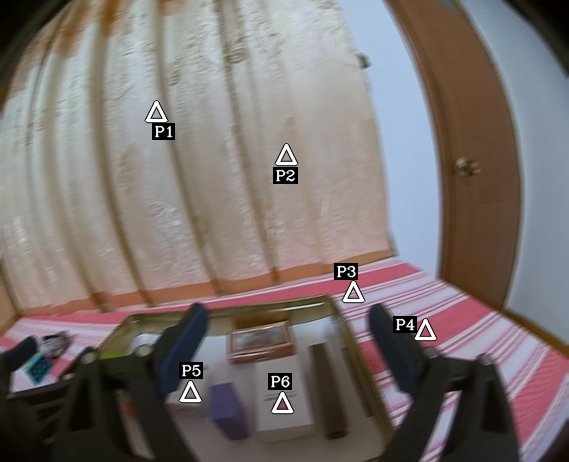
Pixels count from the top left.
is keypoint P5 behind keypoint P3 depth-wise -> no
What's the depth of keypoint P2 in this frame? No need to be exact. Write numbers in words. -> thirty-three centimetres
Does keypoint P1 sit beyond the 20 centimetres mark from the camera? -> yes
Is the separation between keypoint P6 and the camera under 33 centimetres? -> yes
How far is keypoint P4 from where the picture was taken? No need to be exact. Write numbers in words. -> twenty-two centimetres
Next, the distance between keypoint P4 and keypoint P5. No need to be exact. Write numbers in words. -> twenty-seven centimetres
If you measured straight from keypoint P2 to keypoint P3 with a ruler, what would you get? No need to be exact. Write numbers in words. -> twenty-five centimetres
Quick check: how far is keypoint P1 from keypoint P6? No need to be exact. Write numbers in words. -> forty-three centimetres
